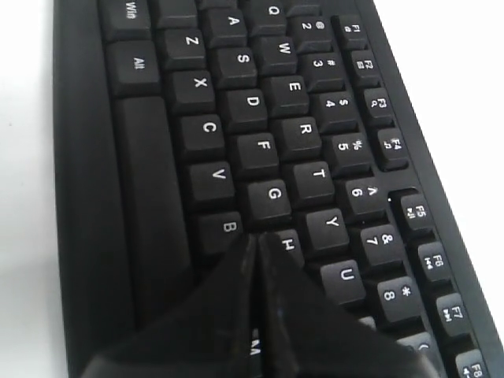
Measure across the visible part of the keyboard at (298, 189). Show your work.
Real size ≈ 14.3 cm
Edge pixels: (57, 189), (442, 189)
Size in pixels = 442 - 57 = 385 px
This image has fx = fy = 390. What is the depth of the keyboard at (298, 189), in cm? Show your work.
Depth = focal length × real size / size in pixels = 390 × 14.3 / 385 = 14.5 cm
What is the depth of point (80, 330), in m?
0.11
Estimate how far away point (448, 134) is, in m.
0.20
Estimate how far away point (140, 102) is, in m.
0.14
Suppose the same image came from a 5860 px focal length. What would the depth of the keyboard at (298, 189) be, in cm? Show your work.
Depth = focal length × real size / size in pixels = 5860 × 14.3 / 385 = 217.7 cm
